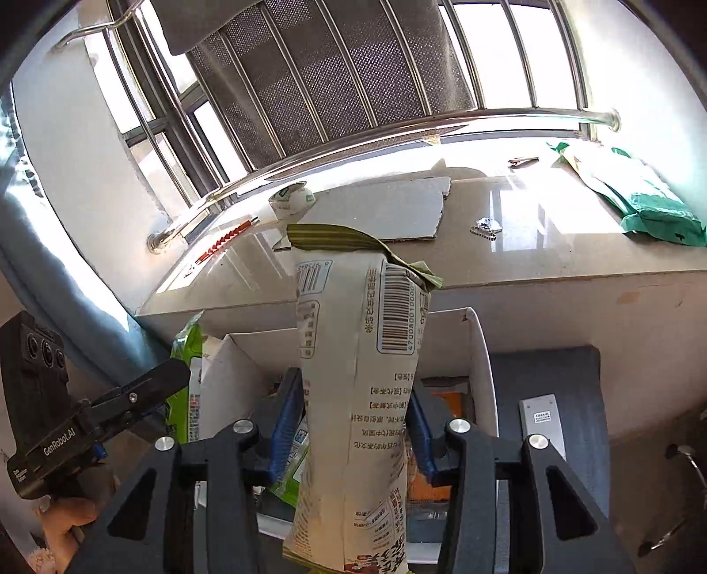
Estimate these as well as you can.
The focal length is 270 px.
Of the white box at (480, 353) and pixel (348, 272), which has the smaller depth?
Pixel (348, 272) is closest.
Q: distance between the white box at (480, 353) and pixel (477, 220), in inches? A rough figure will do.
Just about 8 inches.
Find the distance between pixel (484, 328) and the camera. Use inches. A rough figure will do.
Maybe 11 inches.
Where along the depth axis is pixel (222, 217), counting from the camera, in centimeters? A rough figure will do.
Close to 82 centimeters.
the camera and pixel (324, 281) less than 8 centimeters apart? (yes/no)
No.
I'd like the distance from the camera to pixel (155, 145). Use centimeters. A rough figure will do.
It's 55 centimeters away.
